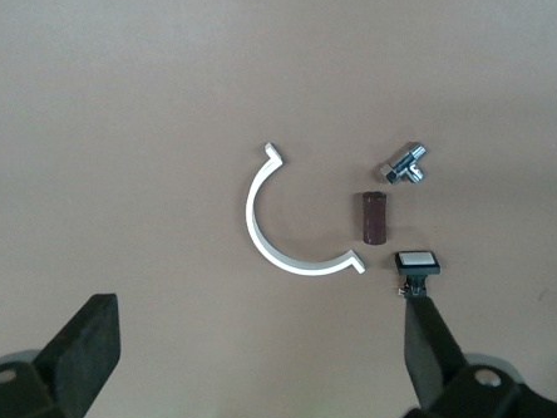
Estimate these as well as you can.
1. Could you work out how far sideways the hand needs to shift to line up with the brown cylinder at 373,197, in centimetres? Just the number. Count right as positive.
+11
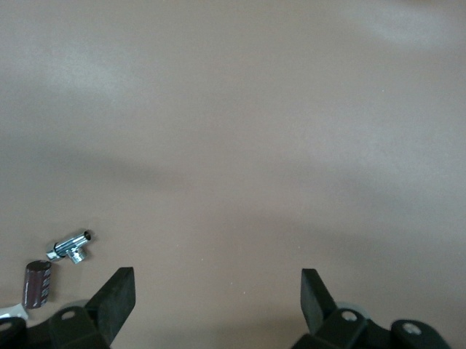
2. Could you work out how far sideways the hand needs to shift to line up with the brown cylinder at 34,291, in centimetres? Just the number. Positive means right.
-27
